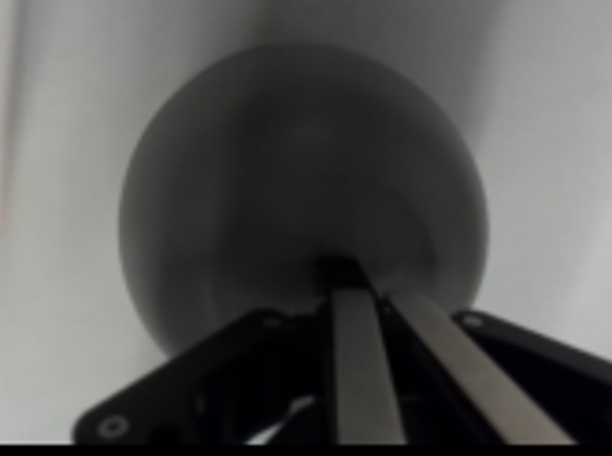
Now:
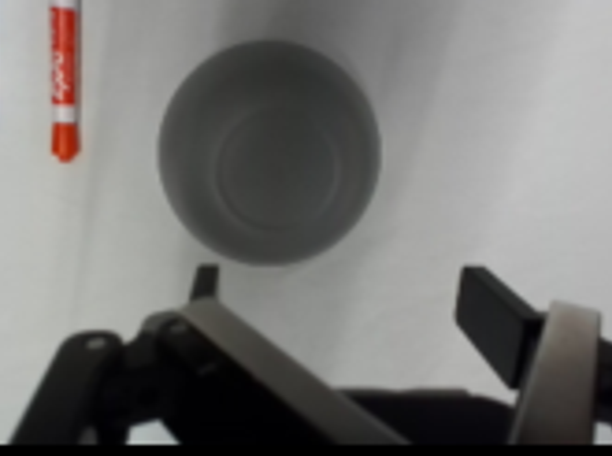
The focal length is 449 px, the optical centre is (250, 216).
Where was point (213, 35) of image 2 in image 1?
[213, 39]
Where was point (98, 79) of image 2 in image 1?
[19, 108]
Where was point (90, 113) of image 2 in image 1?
[8, 162]
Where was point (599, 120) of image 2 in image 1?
out of view
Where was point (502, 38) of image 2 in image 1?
out of view
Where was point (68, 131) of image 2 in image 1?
out of view
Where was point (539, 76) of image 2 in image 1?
out of view
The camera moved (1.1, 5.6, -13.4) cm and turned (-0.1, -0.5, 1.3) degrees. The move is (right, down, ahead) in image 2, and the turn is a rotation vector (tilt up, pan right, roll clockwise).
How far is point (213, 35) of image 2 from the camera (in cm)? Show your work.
Match in image 1: (213, 39)
Lens distortion: small
Corrected for the turn = (213, 39) rotated by (0.1, 0.5, -1.3) degrees = (213, 39)
Parallax in y = 39 - 35 = 4 px, too small to triangulate
Depth ~ 33.2 cm
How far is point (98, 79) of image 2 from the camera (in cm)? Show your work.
Match in image 1: (19, 108)
Lens distortion: small
Corrected for the turn = (19, 108) rotated by (0.1, 0.5, -1.3) degrees = (21, 113)
Parallax in x = 21 - 98 = -77 px
Pixels from centre = 21 - 250 = -229 px
Depth = (focal length * move right - pixels from centre * move ahead) / parallax = (449 * 1.1 - (-229) * (-13.4)) / (-77) = (493.9 - 3068.6) / (-77) = -2574.7 / (-77) = 33.4 cm
